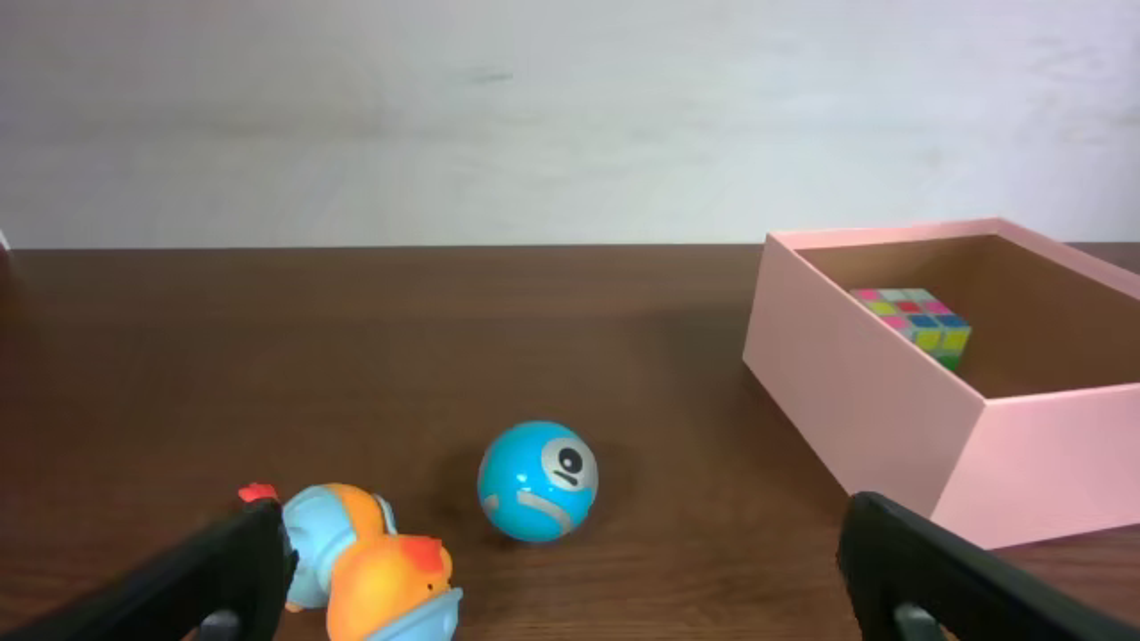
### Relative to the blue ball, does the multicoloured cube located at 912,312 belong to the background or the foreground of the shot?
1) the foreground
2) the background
2

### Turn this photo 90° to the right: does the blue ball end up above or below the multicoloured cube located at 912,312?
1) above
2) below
1

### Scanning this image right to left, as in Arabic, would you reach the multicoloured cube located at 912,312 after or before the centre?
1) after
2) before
2

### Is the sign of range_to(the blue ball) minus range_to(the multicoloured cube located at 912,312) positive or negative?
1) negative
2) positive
1

